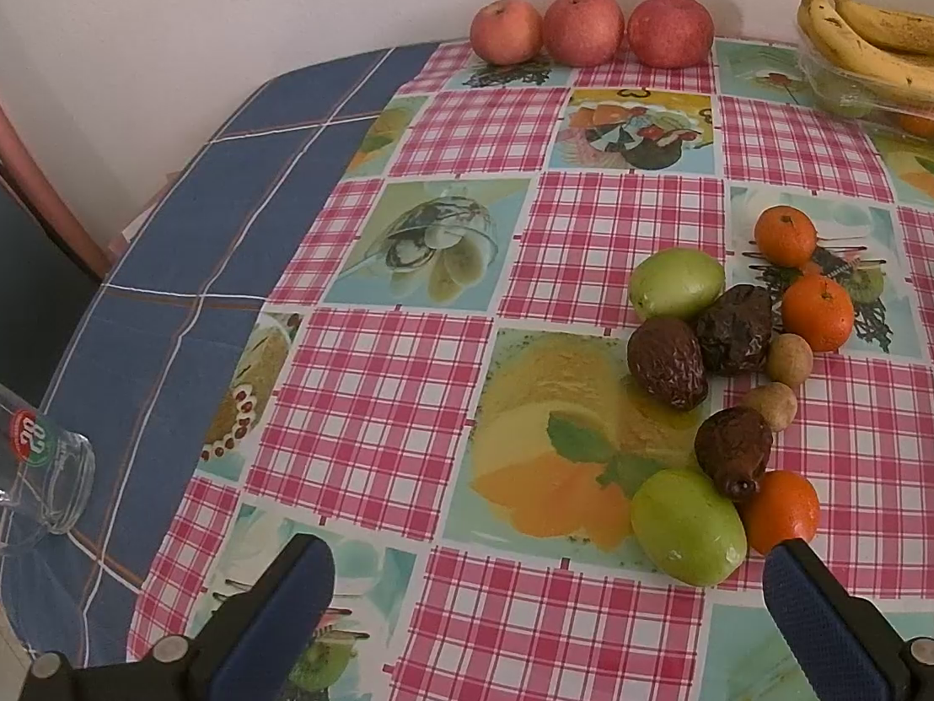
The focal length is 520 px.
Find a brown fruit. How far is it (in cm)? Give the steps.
Position in the image: (663, 350)
Edge pixels: (655, 318), (676, 409)
Size in pixels = √((676 − 655)² + (409 − 318)²) = 93 px
True size ≈ 4.2 cm
Distance = focal length × true size / size in pixels = 520 × 4.2 / 93 = 23.5 cm
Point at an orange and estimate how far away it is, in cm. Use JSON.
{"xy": [786, 509], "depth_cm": 18.3}
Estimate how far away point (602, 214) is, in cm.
30.9
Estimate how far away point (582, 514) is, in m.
0.223
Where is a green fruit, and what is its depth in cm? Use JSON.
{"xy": [692, 532], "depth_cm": 18.3}
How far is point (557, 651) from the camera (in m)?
0.194
